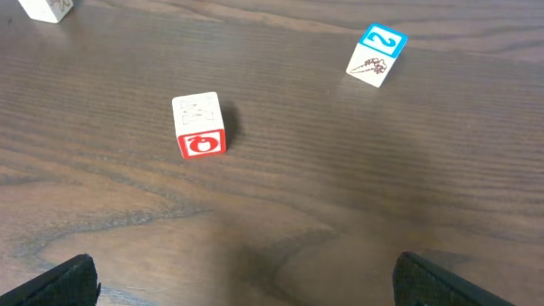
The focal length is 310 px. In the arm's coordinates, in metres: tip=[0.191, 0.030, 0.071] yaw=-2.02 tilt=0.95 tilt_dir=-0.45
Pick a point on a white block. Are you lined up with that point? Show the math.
White block: pixel (54, 12)
Spot straight below the gripper: (240, 305)
Offset right in the picture: about -0.168 m
Offset up in the picture: about 0.235 m
Picture right, in the arm's axes = (cos(yaw), sin(yaw)) = (cos(-2.02), sin(-2.02)) = (-0.434, -0.901)
Picture up, in the arm's axes = (-sin(yaw), cos(yaw)) = (0.901, -0.434)
Move = offset right * picture right + offset up * picture up = -0.168 * (-0.434, -0.901) + 0.235 * (0.901, -0.434) = (0.285, 0.049) m
Goal = tip + move = (0.191, 0.030) + (0.285, 0.049) = (0.476, 0.079) m
Length of the move = sqrt(0.285^2 + 0.049^2) = 0.289 m
Lined up (within 0.02 m)? 0.289 >= 0.02, so no
